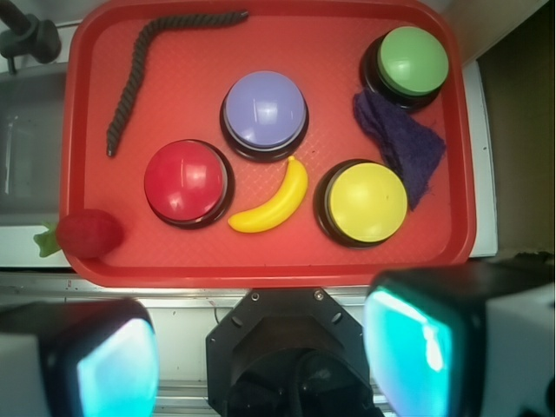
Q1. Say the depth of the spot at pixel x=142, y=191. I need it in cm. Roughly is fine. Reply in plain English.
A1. Roughly 28 centimetres.

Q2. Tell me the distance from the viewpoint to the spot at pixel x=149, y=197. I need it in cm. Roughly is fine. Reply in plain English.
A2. Roughly 26 centimetres.

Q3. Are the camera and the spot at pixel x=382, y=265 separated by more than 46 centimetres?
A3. No

